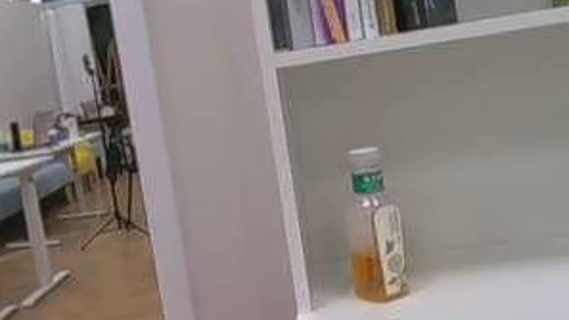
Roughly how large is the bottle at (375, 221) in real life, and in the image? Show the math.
Physical size ≈ 20.6 cm
Edges: (369, 147), (382, 302)
Apparent size = sqrt((382 - 369)^2 + (302 - 147)^2) = 156 px
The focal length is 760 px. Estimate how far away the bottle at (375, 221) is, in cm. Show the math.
Depth = focal length * physical size / apparent size = 760 * 20.6 / 156 = 100.4 cm
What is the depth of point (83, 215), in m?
6.304
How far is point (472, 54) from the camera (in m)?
1.101
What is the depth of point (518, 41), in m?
1.081
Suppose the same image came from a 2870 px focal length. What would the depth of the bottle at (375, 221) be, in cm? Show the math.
Depth = focal length * physical size / apparent size = 2870 * 20.6 / 156 = 379.0 cm
